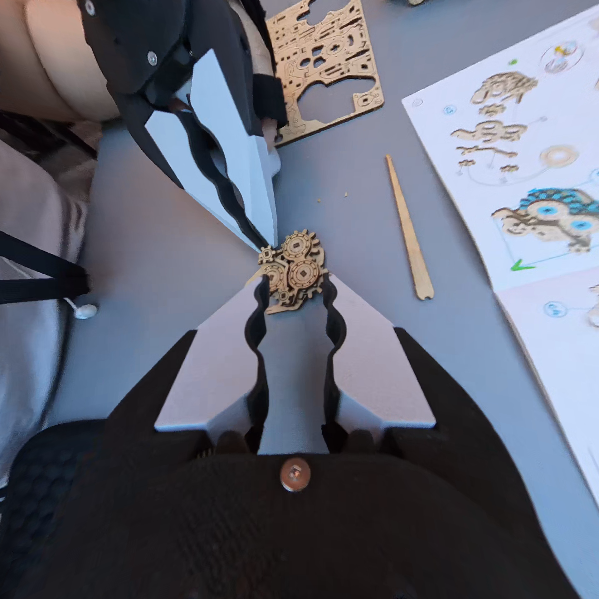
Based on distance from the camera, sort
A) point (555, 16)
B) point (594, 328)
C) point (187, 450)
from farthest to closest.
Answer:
point (555, 16), point (594, 328), point (187, 450)

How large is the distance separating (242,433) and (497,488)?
0.201 ft

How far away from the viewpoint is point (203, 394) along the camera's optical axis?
70 mm

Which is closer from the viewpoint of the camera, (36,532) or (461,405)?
(461,405)

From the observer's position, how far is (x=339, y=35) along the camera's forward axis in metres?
0.218

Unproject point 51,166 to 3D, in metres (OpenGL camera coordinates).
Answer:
(-1.957, 1.049, -1.981)

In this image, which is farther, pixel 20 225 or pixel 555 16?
pixel 20 225

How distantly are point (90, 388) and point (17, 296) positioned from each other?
95mm

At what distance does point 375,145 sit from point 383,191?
3.9cm

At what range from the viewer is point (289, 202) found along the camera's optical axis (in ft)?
0.639

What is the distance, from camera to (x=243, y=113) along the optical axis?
13.0 centimetres

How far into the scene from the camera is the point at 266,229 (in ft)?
0.527

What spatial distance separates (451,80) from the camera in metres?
0.172

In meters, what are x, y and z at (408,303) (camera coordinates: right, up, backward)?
(0.063, -0.002, -0.146)

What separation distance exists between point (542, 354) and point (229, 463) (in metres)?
0.143

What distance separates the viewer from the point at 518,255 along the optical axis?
0.128 metres

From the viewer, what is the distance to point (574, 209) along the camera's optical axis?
123 millimetres
